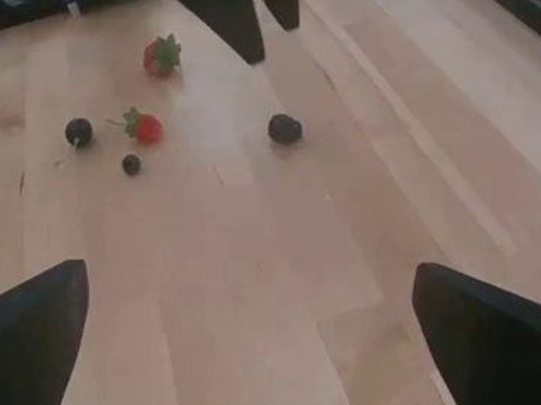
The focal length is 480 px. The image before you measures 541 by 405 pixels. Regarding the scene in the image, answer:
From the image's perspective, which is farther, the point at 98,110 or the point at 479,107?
the point at 98,110

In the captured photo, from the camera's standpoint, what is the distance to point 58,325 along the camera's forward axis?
92 millimetres

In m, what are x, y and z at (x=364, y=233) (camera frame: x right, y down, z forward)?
(0.063, 0.022, 0.344)

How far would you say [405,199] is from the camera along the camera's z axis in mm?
361

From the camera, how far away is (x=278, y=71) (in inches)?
18.38

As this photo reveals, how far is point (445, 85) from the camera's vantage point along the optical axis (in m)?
0.437

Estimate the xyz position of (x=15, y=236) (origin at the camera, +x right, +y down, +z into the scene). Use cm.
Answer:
(-20.1, 2.7, 35.9)

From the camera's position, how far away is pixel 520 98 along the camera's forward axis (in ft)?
1.373

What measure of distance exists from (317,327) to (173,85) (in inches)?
11.04

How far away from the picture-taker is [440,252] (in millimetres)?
331

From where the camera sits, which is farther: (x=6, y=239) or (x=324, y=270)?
(x=6, y=239)

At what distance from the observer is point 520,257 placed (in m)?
0.326

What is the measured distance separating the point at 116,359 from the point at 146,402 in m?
0.035

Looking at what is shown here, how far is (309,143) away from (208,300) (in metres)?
0.160

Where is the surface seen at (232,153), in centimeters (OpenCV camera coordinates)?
(-3.2, -4.0, 40.2)

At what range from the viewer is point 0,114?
18.07 inches

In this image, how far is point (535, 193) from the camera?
1.174 feet

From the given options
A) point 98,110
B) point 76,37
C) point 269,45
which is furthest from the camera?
point 76,37

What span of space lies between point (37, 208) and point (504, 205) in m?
0.349

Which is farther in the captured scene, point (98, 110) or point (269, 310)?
point (98, 110)

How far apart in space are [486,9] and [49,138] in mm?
436

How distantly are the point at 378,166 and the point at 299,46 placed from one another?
0.573ft

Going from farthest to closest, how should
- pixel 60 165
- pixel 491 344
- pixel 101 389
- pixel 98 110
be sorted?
pixel 98 110
pixel 60 165
pixel 101 389
pixel 491 344
